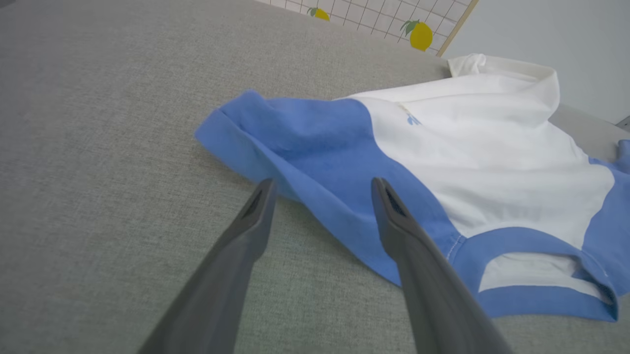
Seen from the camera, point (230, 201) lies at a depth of 14.7 centimeters.
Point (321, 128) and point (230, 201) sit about 7.1 centimeters from each other.
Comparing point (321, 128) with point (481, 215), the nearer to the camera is point (321, 128).
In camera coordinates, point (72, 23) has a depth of 21.0 centimeters.
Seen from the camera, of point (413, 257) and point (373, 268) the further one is point (373, 268).
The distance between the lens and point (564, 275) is 16.8 centimeters.
